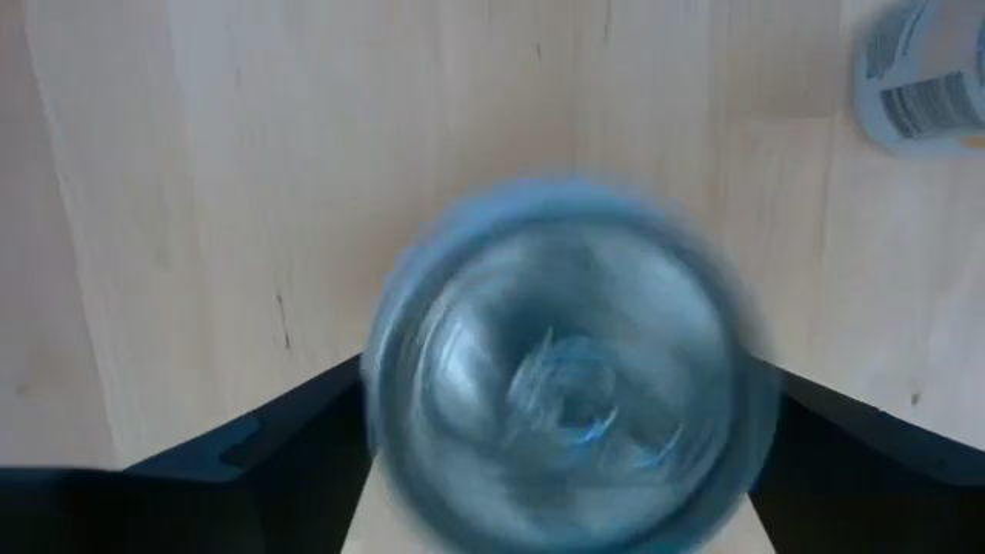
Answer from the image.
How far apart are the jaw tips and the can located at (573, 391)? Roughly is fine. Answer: 0.02 meters
